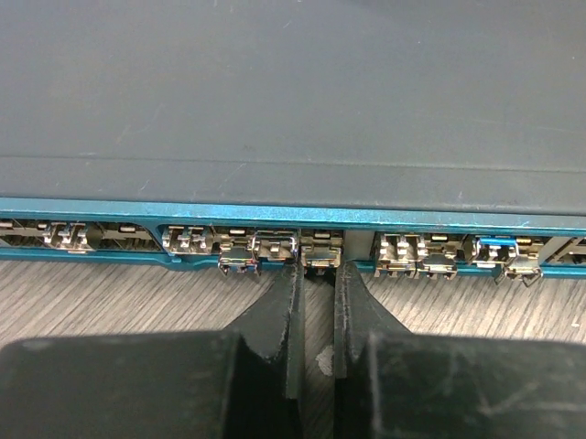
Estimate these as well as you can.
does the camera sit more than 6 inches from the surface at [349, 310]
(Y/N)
N.
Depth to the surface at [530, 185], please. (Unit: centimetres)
Roughly 11.7 centimetres from the viewpoint.
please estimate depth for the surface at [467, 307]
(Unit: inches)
Around 5.6 inches.
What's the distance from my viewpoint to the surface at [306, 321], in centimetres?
The camera is 8.7 centimetres from the surface at [306, 321].
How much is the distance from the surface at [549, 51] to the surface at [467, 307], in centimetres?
About 10.8 centimetres apart.
